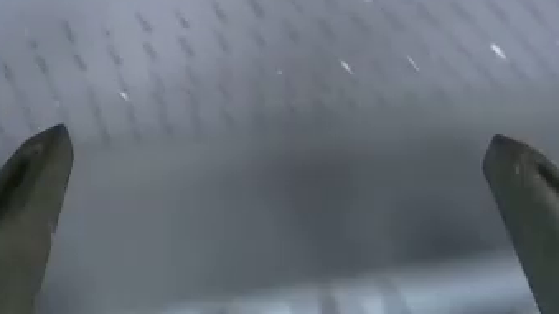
The estimated depth of the surface at column 398, row 4 from the camera is 38 cm.
Judging by eye, the surface at column 221, row 27 is 38 cm from the camera.
The surface at column 221, row 27 and the surface at column 104, row 243 sit about 17 cm from each other.
The segment joining the surface at column 241, row 207 and the surface at column 398, row 4 has a length of 18 cm.
The surface at column 422, row 61 and the surface at column 383, row 129 sit about 6 cm from each other.
The surface at column 383, row 129 has a depth from the camera of 44 cm.
Relative to the camera, the surface at column 422, row 61 sits at a depth of 42 cm.
The surface at column 454, row 227 has a depth from the camera of 38 cm.
